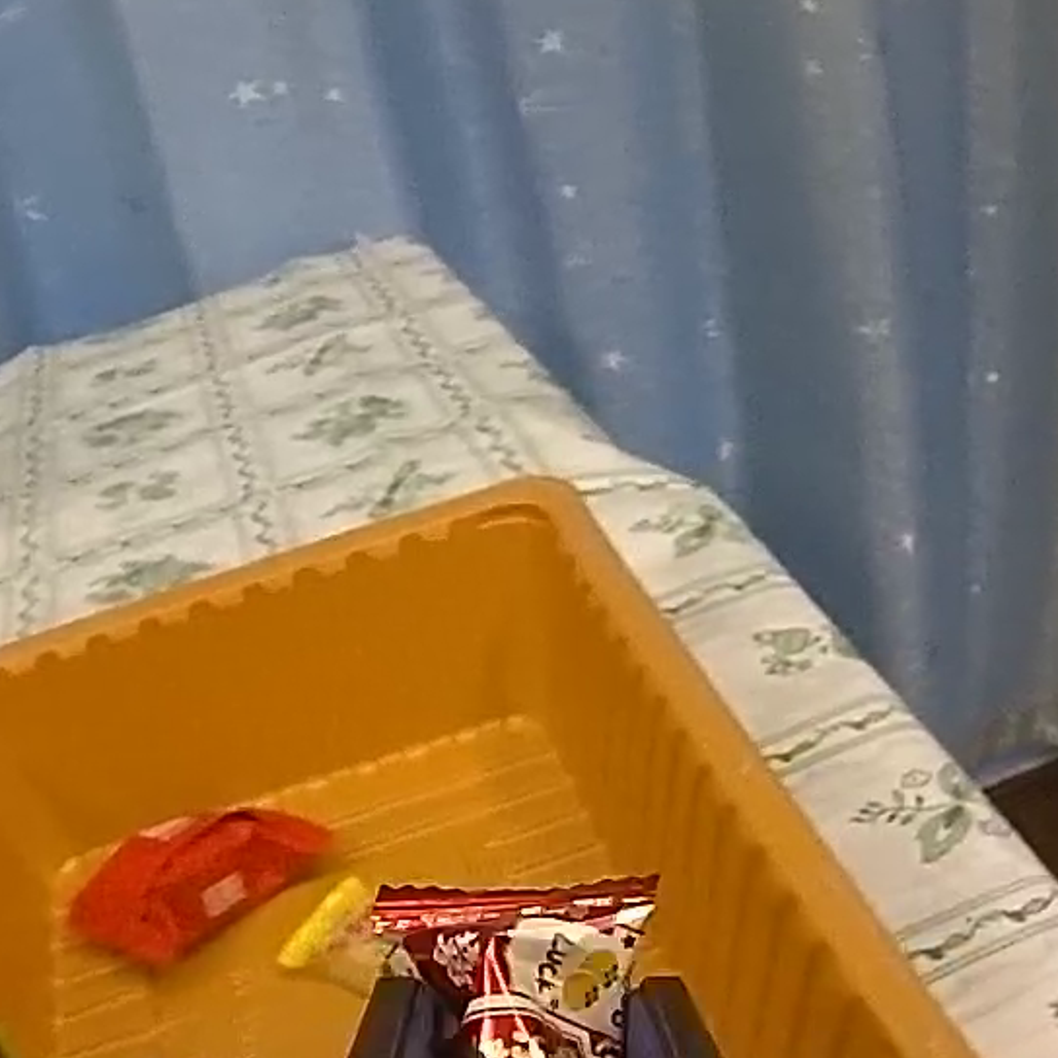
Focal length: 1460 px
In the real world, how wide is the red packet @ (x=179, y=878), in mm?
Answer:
32 mm
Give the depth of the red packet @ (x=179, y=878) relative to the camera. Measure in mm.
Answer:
378 mm
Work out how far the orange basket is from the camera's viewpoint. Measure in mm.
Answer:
439 mm
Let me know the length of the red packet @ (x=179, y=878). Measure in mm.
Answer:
64 mm
